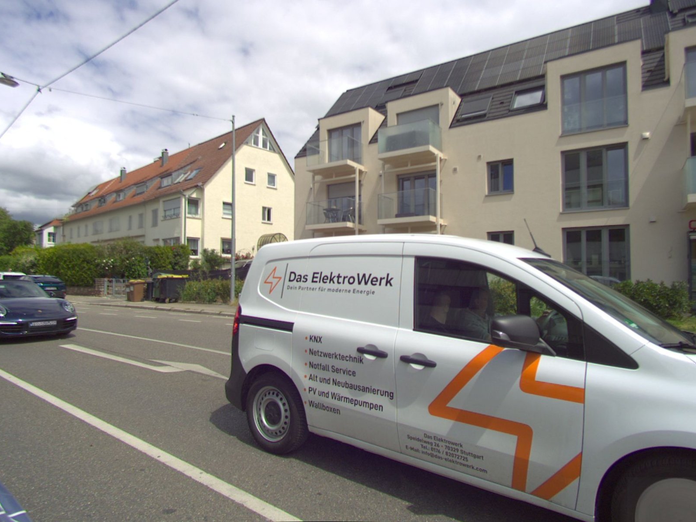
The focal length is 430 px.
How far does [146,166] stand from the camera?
164 ft

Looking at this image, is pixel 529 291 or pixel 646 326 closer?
pixel 529 291

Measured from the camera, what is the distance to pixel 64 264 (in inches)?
1111

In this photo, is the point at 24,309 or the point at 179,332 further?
the point at 179,332

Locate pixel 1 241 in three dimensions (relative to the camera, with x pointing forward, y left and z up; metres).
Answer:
(50.13, 41.68, 2.34)

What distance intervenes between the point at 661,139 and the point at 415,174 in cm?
861

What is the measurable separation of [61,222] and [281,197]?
35182 mm

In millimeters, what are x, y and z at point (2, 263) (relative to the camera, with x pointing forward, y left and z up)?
(40841, 33808, -275)

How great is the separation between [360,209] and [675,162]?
11.6m

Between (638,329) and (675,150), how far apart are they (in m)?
14.9

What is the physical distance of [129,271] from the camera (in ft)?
87.1

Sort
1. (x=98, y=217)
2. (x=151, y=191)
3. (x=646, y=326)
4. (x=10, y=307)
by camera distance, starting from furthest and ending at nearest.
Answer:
1. (x=98, y=217)
2. (x=151, y=191)
3. (x=10, y=307)
4. (x=646, y=326)

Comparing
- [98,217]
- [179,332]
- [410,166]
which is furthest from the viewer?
[98,217]

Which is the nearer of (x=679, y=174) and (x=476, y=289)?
(x=476, y=289)

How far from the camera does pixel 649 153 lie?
48.8 ft

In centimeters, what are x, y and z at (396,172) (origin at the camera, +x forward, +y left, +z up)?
(1972, -216, 386)

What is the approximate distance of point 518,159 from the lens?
16978 millimetres

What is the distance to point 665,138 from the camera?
14658 mm

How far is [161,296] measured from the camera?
2042cm

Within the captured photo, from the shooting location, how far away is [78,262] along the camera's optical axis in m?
27.0

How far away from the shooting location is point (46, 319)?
9.20 meters

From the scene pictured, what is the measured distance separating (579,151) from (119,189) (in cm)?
4320

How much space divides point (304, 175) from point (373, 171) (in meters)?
4.06
